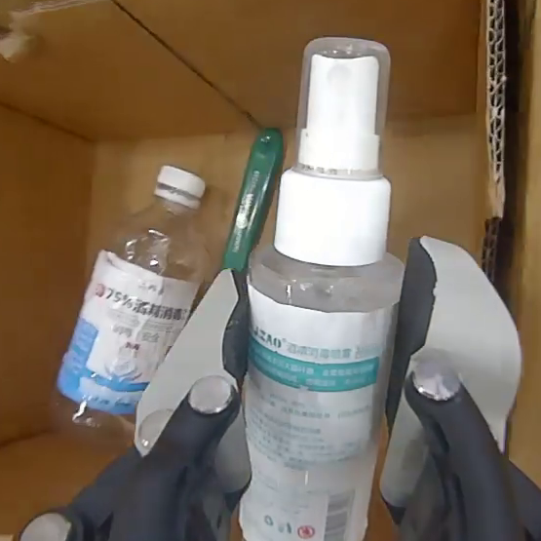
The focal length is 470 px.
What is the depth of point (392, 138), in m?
0.295
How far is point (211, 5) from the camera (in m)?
0.185
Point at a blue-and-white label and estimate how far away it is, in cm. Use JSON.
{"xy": [115, 335], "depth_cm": 27.3}
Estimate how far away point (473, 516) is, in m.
0.067
